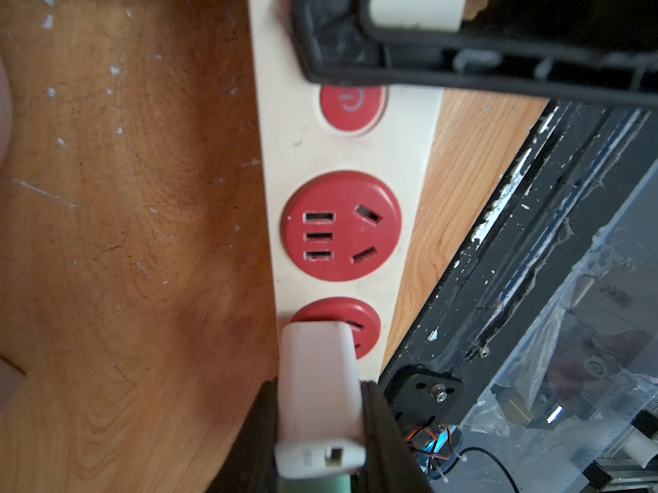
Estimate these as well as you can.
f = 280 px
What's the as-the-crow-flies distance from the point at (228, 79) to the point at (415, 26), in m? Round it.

0.08 m

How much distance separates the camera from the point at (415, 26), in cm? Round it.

6 cm

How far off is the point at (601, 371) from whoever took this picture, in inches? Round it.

13 in

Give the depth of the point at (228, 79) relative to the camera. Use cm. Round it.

11 cm

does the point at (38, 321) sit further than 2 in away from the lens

yes

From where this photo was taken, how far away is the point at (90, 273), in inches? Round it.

5 in

